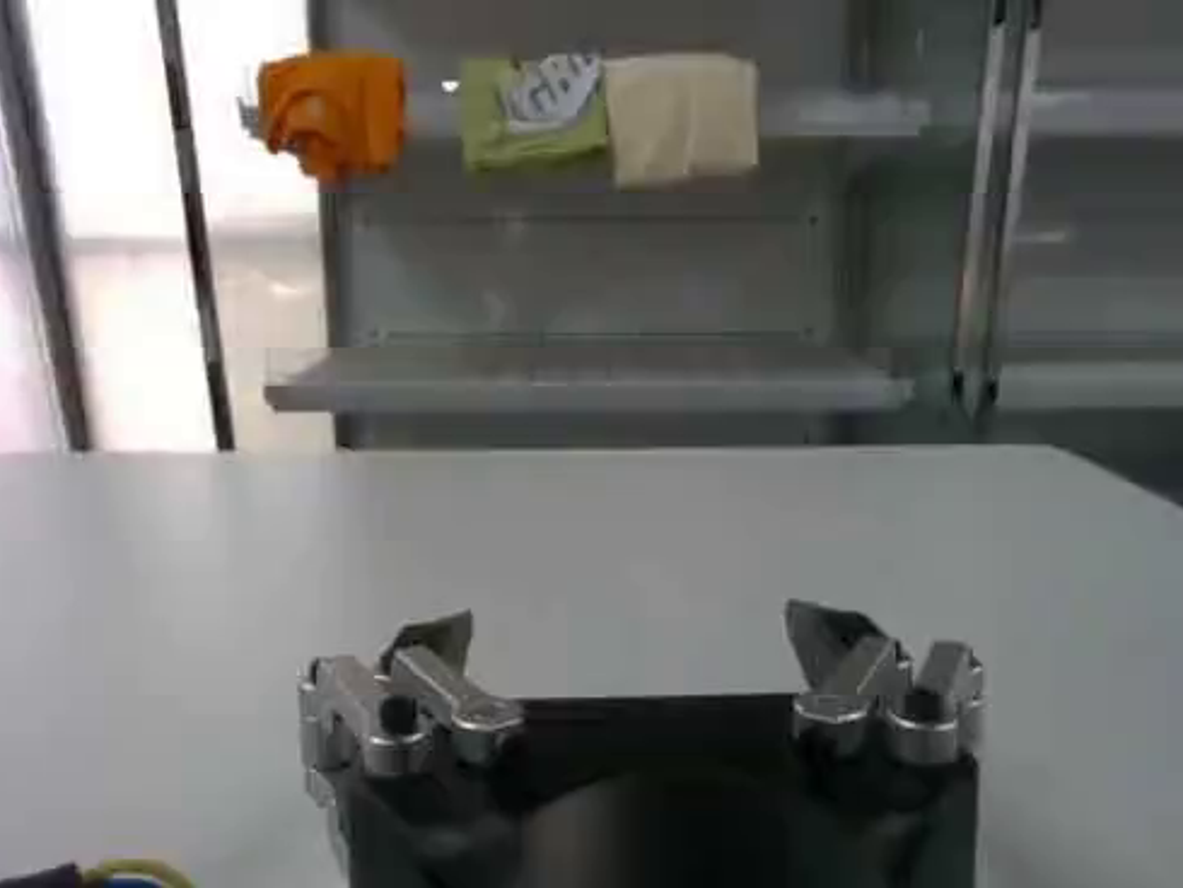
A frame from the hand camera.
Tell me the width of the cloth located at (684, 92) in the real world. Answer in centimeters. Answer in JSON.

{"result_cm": 18.7}

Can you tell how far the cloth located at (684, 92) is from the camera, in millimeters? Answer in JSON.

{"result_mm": 1006}

